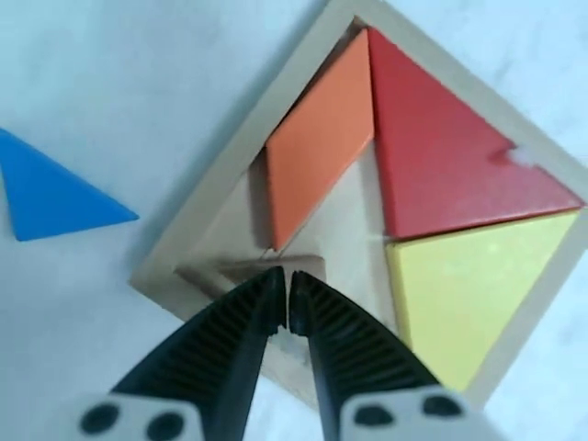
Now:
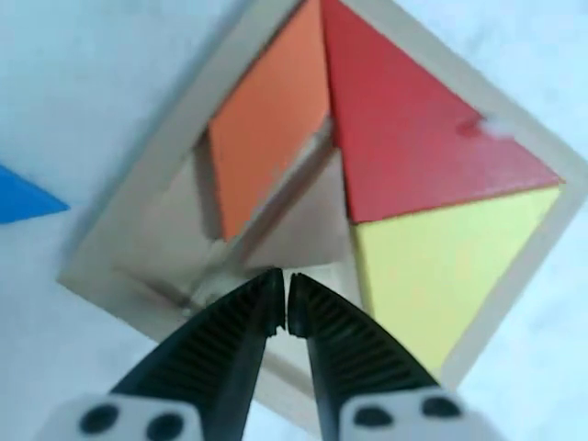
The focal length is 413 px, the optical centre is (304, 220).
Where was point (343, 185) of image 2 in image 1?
[383, 204]
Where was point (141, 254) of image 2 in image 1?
[198, 261]
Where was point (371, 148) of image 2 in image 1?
[410, 172]
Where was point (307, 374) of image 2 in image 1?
hidden
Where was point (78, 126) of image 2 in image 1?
[150, 144]
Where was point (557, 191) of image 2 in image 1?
[575, 216]
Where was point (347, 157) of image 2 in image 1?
[388, 179]
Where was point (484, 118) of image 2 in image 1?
[514, 148]
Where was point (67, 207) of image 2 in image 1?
[137, 216]
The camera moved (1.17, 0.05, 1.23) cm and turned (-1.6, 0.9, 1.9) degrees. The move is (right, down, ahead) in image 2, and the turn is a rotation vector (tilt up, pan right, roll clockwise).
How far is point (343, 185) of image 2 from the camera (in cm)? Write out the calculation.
In image 1: (383, 204)
Lens distortion: small
Corrected for the turn = (383, 204) rotated by (1.6, -0.9, -1.9) degrees = (376, 190)
Disparity in x = 376 - 343 = 33 px
Pixels from centre = 376 - 304 = 72 px
Depth = (focal length × move right - pixels from centre × move ahead) / disparity = (413 × 1.17 - 72 × 1.23) / 33 = (483.21 - 88.56) / 33 = 394.65 / 33 = 12.0 cm
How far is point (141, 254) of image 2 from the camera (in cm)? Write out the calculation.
In image 1: (198, 261)
Lens distortion: small
Corrected for the turn = (198, 261) rotated by (1.6, -0.9, -1.9) degrees = (193, 253)
Disparity in x = 193 - 141 = 52 px
Pixels from centre = 193 - 304 = -111 px
Depth = (focal length × move right - pixels from centre × move ahead) / disparity = (413 × 1.17 - (-111) × 1.23) / 52 = (483.21 - (-136.53)) / 52 = 619.74 / 52 = 11.9 cm
